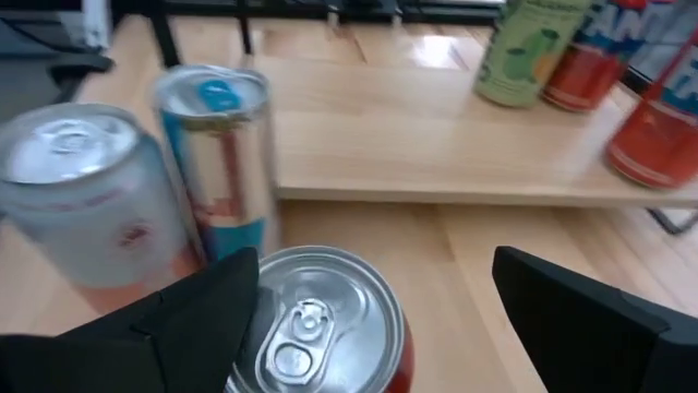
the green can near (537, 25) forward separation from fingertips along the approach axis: 22.7 centimetres
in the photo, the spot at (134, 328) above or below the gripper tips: Below
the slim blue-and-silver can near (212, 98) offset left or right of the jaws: Left 7.0 centimetres
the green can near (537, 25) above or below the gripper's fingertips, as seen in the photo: Above
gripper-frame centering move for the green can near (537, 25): Right 14.7 centimetres, up 8.8 centimetres
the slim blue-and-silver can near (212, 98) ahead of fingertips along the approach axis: 6.6 centimetres
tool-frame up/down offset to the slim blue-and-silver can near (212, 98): Up 4.2 centimetres
